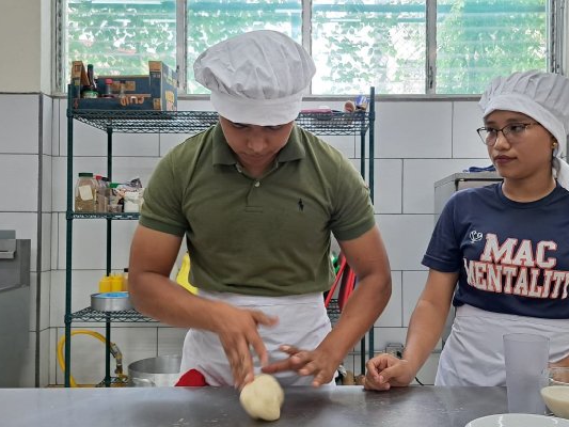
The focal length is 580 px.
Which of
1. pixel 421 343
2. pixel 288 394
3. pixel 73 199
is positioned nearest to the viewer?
pixel 288 394

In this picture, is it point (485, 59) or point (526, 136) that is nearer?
point (526, 136)

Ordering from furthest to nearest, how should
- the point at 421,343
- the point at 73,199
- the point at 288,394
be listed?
the point at 73,199, the point at 421,343, the point at 288,394

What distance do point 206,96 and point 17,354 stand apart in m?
1.50

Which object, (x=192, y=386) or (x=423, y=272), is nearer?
(x=192, y=386)

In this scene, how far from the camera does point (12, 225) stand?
2860 millimetres

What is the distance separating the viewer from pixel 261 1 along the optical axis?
3007mm

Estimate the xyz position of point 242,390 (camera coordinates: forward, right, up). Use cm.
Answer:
(96, -7, -29)

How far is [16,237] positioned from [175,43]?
1.26 m

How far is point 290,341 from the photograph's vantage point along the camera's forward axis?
4.35 feet

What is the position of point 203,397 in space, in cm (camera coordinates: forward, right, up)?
(106, -15, -34)

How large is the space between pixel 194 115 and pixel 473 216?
1517mm

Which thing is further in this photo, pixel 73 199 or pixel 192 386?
pixel 73 199

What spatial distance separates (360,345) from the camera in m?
2.73

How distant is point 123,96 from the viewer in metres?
2.55

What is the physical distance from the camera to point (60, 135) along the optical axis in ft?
9.67

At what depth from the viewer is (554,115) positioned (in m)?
1.36

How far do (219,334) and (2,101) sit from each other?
228 centimetres

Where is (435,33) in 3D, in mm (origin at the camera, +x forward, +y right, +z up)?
(2948, 781, 933)

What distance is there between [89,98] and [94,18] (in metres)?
0.72

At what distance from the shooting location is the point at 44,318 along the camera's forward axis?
291 centimetres

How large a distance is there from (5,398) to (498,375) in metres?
1.03

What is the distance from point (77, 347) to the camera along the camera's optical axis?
9.62ft
